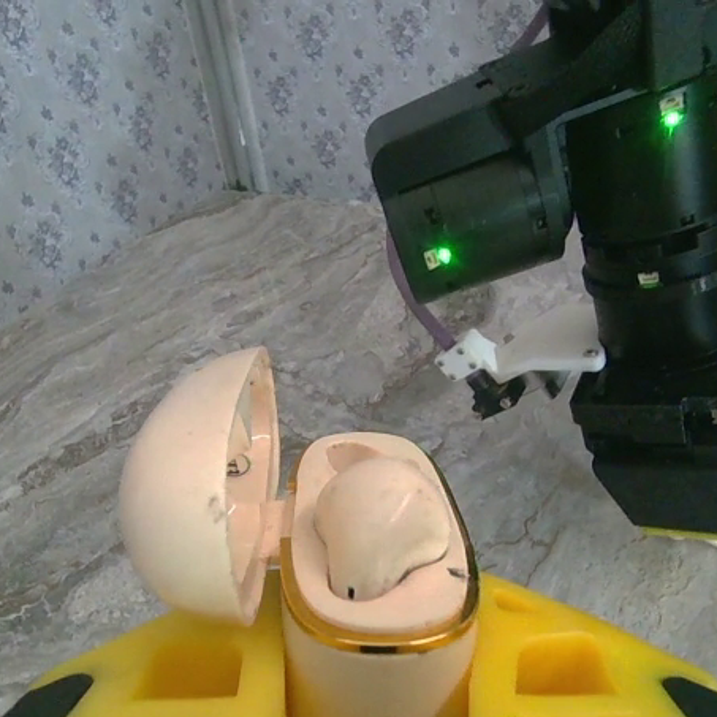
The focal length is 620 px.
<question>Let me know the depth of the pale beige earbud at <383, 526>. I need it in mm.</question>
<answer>69 millimeters</answer>
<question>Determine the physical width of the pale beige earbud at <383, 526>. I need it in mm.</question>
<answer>15 millimeters</answer>
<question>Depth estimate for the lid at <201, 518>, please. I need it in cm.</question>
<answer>6.8 centimeters</answer>
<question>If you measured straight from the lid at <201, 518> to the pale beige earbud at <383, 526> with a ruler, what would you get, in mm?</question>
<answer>20 millimeters</answer>
